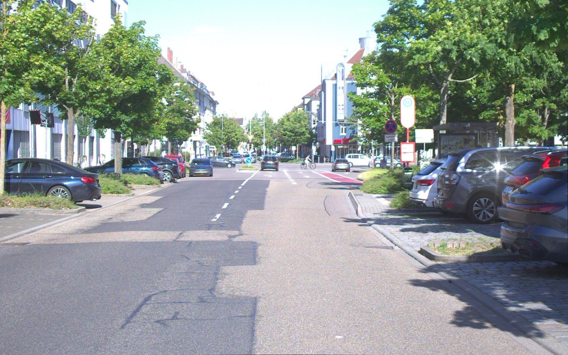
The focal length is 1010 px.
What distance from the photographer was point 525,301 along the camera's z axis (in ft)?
34.9

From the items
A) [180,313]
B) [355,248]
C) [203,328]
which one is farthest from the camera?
[355,248]

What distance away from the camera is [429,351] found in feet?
26.2

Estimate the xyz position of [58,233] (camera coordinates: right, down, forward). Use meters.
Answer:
(-4.28, 1.12, 19.34)

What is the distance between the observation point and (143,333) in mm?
8486

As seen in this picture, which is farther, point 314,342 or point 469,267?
point 469,267

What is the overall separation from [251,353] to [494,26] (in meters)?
22.0

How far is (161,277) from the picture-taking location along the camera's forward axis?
1231 centimetres

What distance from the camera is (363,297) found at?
1099 centimetres

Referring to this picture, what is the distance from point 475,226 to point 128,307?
11.9 m

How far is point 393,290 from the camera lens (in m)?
11.5

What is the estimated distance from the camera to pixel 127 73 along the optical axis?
40182 mm

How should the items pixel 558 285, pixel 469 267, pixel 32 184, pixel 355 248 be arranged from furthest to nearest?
pixel 32 184, pixel 355 248, pixel 469 267, pixel 558 285

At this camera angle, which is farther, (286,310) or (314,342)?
(286,310)

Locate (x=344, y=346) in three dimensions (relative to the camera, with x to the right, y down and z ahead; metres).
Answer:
(0.50, 1.37, 8.10)

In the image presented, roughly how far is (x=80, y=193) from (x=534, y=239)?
18424mm

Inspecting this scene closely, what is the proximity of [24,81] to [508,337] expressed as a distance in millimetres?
21260

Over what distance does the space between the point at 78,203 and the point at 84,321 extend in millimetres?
18612

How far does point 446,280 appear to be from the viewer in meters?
12.7

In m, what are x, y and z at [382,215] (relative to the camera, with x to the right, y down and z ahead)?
(2.47, 1.00, 24.83)

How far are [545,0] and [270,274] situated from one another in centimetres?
535

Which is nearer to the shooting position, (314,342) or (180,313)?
(314,342)

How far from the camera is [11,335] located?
8.40 metres
